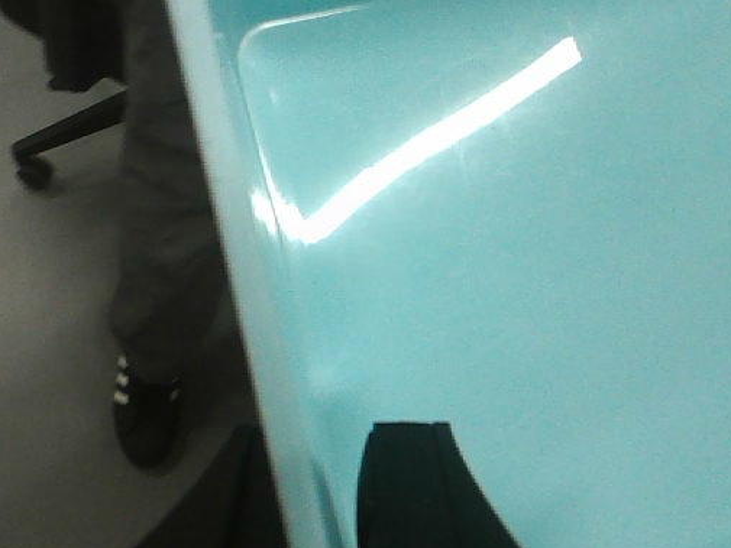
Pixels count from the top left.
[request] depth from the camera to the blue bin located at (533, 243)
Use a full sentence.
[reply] The depth of the blue bin located at (533, 243) is 19 centimetres.
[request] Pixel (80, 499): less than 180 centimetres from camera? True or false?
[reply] True
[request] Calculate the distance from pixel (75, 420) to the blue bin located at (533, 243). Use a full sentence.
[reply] From pixel (75, 420) to the blue bin located at (533, 243) it is 112 centimetres.
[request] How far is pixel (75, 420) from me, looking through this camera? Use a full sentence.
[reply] The z-distance from the camera to pixel (75, 420) is 116 centimetres.
